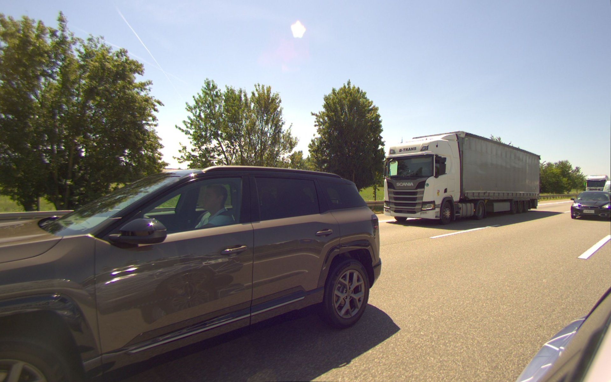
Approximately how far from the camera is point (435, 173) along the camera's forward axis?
12975mm

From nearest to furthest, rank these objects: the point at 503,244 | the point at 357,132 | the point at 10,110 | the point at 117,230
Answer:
the point at 117,230 → the point at 503,244 → the point at 10,110 → the point at 357,132

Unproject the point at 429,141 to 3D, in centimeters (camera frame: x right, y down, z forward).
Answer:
(538, -185, 1328)

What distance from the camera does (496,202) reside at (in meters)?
17.4

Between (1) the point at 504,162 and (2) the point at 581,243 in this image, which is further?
(1) the point at 504,162

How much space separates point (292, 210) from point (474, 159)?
1489 cm

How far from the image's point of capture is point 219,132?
770 inches

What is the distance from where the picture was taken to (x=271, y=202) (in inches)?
130

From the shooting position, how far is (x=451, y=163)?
1378 centimetres

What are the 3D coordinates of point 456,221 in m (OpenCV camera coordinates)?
(7.10, 1.48, 14.44)

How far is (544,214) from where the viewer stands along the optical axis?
59.2 ft

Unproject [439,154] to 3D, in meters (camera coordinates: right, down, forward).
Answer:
(5.78, -1.32, 13.22)

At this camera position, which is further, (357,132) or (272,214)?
(357,132)

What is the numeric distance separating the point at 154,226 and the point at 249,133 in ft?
57.0

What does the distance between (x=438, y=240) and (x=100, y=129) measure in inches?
571

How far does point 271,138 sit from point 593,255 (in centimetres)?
1701

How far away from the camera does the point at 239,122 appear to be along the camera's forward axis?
65.2 feet

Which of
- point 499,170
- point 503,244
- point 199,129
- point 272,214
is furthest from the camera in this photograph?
point 199,129

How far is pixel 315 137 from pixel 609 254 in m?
21.1

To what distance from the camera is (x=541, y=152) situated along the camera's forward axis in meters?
22.8

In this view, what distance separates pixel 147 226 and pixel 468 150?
50.0 feet

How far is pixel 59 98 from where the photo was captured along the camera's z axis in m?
13.8

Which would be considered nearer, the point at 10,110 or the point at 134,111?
the point at 10,110
